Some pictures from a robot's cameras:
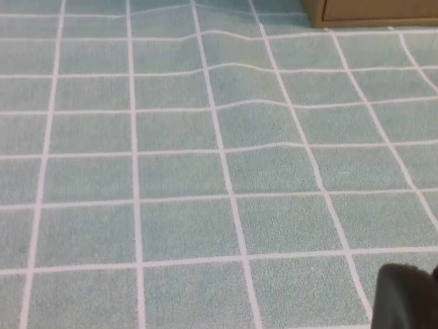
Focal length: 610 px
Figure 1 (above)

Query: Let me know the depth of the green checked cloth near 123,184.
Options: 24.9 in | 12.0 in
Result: 12.0 in
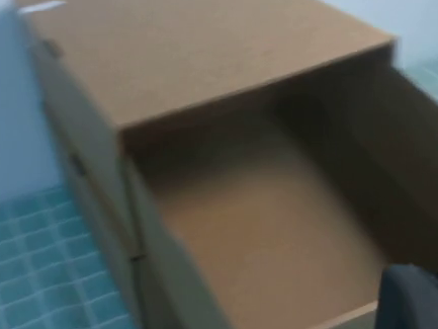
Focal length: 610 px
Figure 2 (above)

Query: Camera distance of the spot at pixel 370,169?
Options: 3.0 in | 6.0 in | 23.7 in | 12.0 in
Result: 23.7 in
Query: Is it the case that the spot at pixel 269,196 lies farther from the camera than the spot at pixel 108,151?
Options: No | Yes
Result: Yes
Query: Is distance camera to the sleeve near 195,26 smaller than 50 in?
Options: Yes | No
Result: Yes
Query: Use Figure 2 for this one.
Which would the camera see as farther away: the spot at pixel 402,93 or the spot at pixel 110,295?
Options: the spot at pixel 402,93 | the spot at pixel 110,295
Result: the spot at pixel 110,295
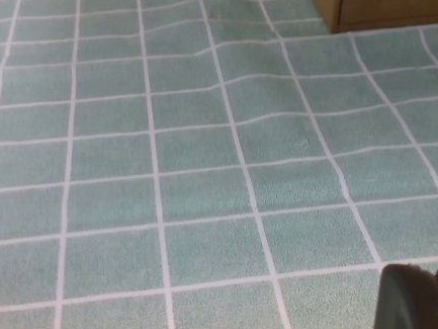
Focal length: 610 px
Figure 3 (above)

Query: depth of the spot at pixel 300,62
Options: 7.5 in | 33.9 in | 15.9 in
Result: 15.9 in
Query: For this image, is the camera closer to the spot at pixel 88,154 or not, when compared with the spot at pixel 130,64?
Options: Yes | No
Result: Yes
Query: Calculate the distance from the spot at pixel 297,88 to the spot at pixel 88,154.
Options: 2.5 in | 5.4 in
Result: 5.4 in
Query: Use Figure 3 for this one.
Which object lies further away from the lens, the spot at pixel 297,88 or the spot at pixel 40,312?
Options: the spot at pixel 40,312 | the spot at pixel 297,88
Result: the spot at pixel 297,88
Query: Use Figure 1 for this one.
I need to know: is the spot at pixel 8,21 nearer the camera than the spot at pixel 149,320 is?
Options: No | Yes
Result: No
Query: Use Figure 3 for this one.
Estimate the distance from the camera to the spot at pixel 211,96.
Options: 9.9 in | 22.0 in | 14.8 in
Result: 14.8 in
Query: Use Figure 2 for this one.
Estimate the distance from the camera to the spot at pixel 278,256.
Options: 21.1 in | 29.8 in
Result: 21.1 in
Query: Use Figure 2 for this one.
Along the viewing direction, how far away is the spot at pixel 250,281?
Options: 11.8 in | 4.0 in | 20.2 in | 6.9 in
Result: 20.2 in
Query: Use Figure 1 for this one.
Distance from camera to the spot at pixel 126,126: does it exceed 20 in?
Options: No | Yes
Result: No
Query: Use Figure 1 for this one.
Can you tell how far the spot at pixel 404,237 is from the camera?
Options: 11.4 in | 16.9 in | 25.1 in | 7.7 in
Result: 11.4 in
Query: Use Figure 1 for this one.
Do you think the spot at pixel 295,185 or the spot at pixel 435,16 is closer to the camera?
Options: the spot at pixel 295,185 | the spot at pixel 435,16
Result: the spot at pixel 295,185
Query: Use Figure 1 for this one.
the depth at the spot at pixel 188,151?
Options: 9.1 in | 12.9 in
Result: 12.9 in
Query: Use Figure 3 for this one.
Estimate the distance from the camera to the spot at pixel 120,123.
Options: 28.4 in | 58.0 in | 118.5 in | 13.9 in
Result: 13.9 in
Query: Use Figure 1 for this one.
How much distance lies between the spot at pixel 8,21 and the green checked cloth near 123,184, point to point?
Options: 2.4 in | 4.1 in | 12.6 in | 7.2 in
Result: 7.2 in
